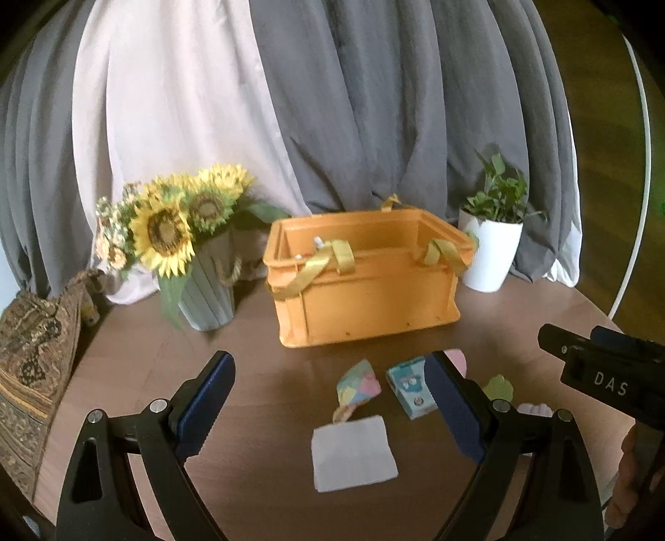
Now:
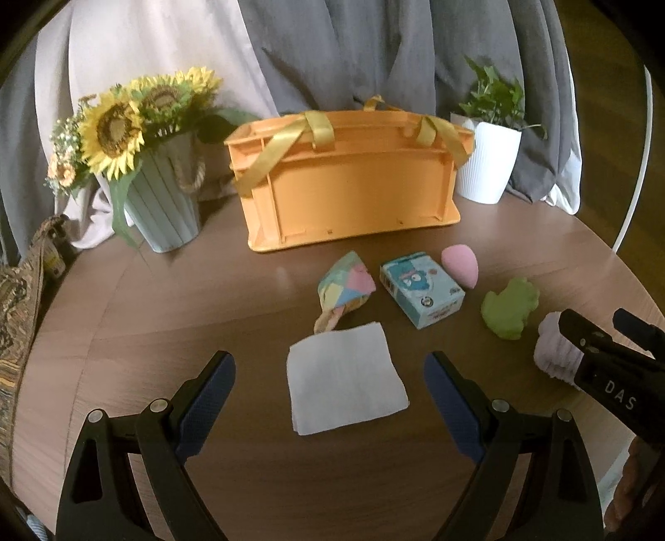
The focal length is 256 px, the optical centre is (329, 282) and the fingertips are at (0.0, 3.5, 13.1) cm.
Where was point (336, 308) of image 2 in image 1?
[350, 405]
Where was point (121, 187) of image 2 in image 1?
[173, 286]
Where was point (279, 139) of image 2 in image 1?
[310, 266]
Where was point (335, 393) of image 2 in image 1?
[346, 465]
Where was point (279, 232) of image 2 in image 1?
[306, 333]
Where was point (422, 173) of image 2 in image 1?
[427, 285]
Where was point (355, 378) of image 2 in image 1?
[361, 454]
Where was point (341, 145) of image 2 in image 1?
[359, 268]
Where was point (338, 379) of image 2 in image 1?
[349, 455]
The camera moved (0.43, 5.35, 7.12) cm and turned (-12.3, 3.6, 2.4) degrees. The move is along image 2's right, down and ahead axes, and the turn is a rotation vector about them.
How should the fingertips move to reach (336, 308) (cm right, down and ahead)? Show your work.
Match in image 1: (350, 405)
Lens distortion: too large to triangulate
Depth by eye ≈ 20.6 cm
Right of the camera = (x − centre x) × depth / focal length = (336 − 329) × 20.6 / 256 = 0.6 cm
Down from the camera = (y − centre y) × depth / focal length = (308 − 282) × 20.6 / 256 = 2.1 cm
Offset = (right, down, depth) − fingertips = (0.6, 2.1, 20.6) − (0.0, 3.5, 13.1) = (0.6, -1.4, 7.5) cm
If I closed now, would that point be between the fingertips? no
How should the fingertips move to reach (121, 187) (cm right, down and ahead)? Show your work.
Match in image 1: (173, 286)
Lens distortion: too large to triangulate
Depth by eye ≈ 18.2 cm
Right of the camera ≈ -21.2 cm
Down from the camera ≈ -9.6 cm
Offset = (right, down, depth) − fingertips = (-21.2, -9.6, 18.2) − (0.0, 3.5, 13.1) = (-21.2, -13.1, 5.1) cm
If I closed now, would that point be between the fingertips? no
